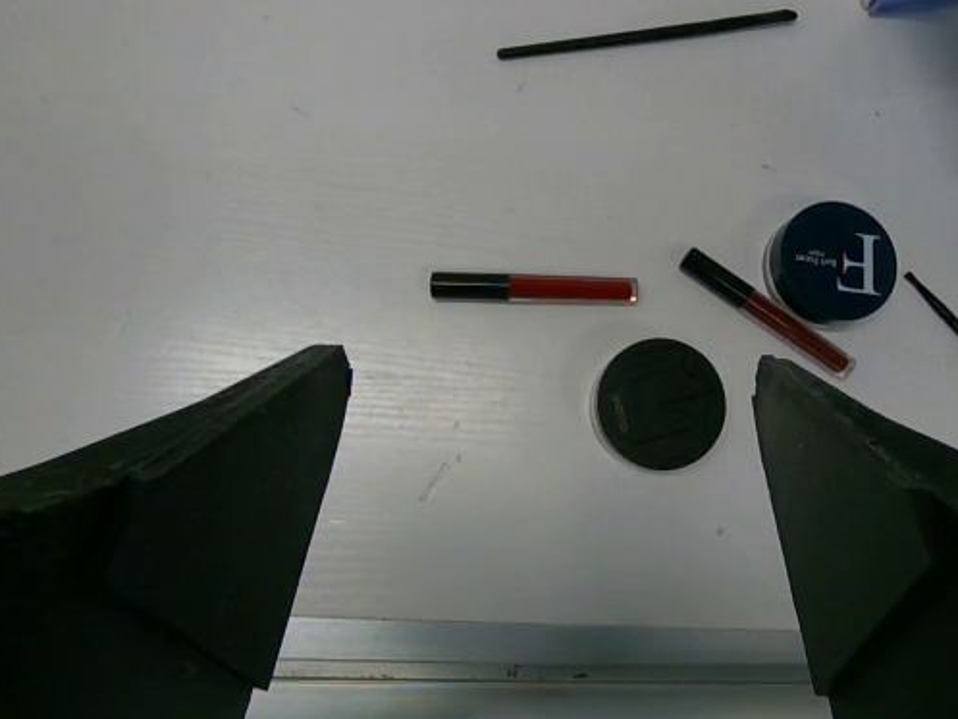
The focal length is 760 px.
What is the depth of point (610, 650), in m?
0.356
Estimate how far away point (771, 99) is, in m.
0.430
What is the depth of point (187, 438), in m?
0.095
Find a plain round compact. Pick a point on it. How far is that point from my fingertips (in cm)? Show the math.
Where the fingertips would meet: pixel (545, 369), depth ≈ 14.9 cm
Plain round compact: pixel (660, 398), depth ≈ 35.5 cm
Ahead = object depth − fingertip depth = 35.5 − 14.9 = 20.6 cm
Right of the fingertips ≈ 4.5 cm
Down from the fingertips ≈ 3.6 cm
Straight-line distance = √(ahead² + right² + down²) = √(20.6² + 4.5² + 3.6²) = 21.4 cm
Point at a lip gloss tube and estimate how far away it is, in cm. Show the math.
Position in the image: (698, 266)
Opposite edges: (684, 257), (851, 371)
Apparent span = √((851 − 684)² + (371 − 257)²) = 202 px
Physical span ≈ 10.5 cm
Distance = focal length × physical span / apparent span = 760 × 10.5 / 202 = 39.5 cm
